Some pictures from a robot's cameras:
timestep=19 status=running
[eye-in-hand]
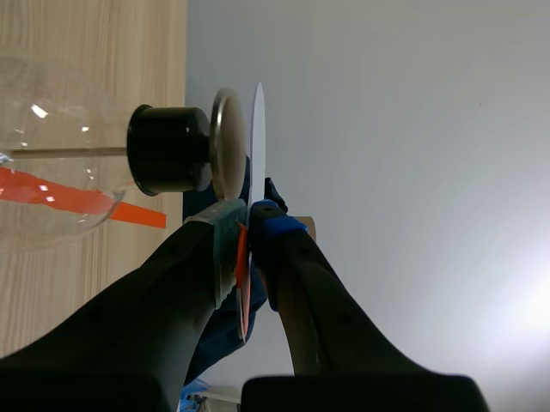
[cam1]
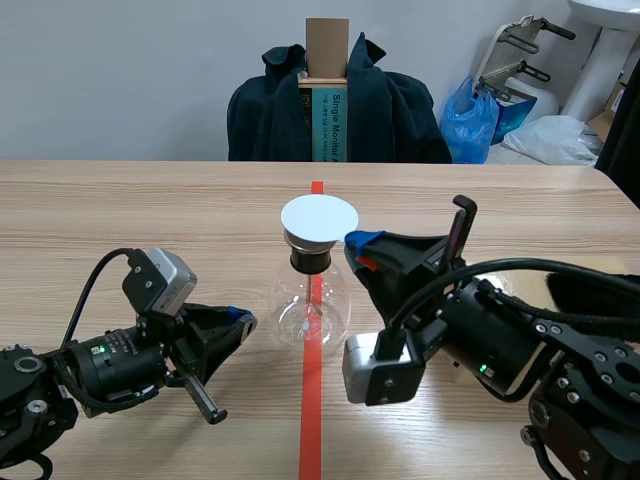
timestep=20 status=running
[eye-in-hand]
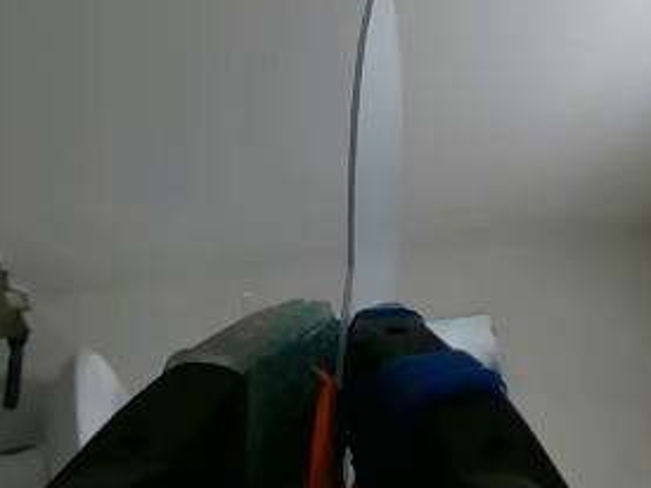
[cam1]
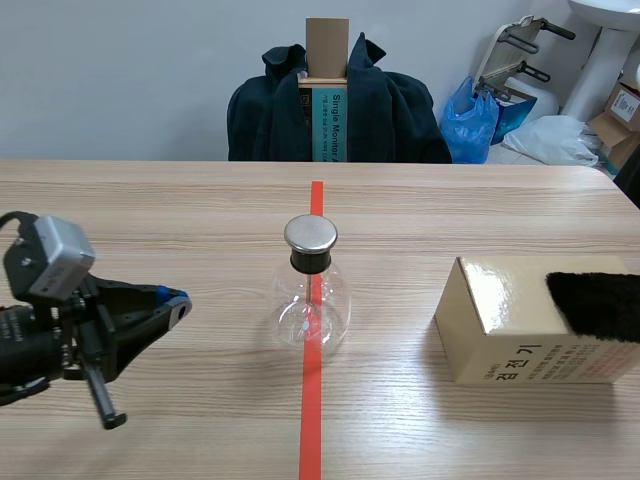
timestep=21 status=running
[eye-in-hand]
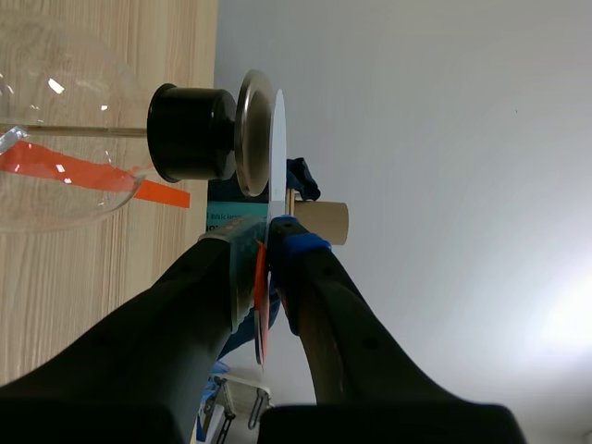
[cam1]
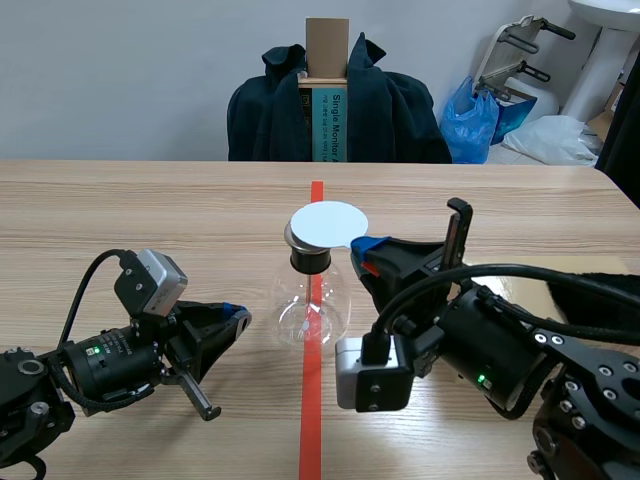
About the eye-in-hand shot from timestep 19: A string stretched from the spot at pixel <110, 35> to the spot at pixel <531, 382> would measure 2.27 m.
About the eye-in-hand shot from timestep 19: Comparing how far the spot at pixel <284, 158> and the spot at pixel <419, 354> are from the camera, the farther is the spot at pixel <419, 354>.
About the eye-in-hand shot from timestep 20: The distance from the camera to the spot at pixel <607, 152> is 2.19 m.
